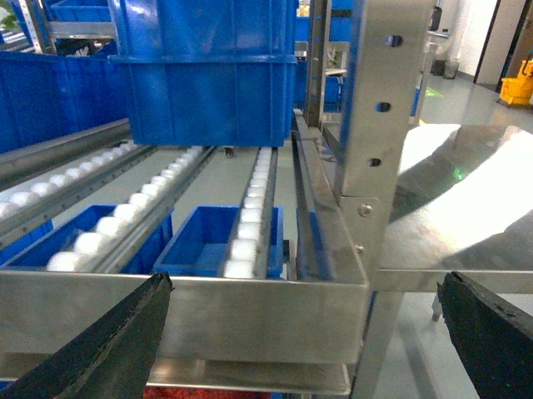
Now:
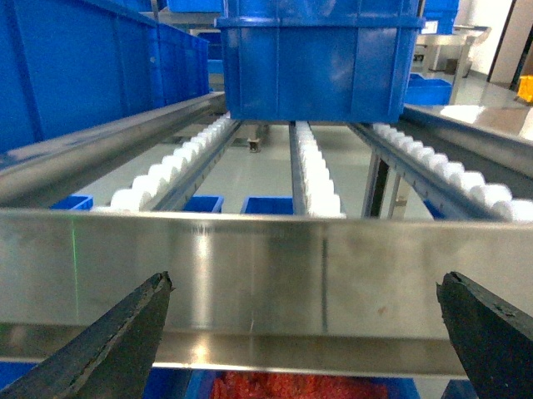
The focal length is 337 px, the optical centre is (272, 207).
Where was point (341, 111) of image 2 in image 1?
[230, 137]
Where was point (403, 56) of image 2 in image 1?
[278, 88]
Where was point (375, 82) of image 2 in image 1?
[257, 112]
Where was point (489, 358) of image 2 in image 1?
on the gripper
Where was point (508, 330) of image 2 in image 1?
on the gripper
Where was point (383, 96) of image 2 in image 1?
[266, 124]
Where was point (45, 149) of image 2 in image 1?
out of view
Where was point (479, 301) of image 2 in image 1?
on the gripper
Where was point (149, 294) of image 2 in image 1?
on the gripper
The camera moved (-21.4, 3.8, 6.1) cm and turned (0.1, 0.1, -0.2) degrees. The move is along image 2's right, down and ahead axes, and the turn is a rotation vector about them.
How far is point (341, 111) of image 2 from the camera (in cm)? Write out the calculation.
In image 1: (230, 137)
Lens distortion: small
Corrected for the turn = (230, 137) rotated by (-0.1, -0.1, 0.2) degrees = (230, 137)
Shift in x = 230 - 341 = -111 px
Pixels from centre = 230 - 272 = -42 px
Depth = (focal length * move right - pixels from centre * move ahead) / shift = (337 * (-21.4) - (-42) * 6.1) / (-111) = (-7211.8 - (-256.2)) / (-111) = -6955.6 / (-111) = 62.7 cm
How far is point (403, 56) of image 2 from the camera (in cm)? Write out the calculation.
In image 1: (278, 88)
Lens distortion: small
Corrected for the turn = (278, 88) rotated by (-0.1, -0.1, 0.2) degrees = (278, 89)
Shift in x = 278 - 403 = -125 px
Pixels from centre = 278 - 272 = 6 px
Depth = (focal length * move right - pixels from centre * move ahead) / shift = (337 * (-21.4) - 6 * 6.1) / (-125) = (-7211.8 - 36.6) / (-125) = -7248.4 / (-125) = 58.0 cm
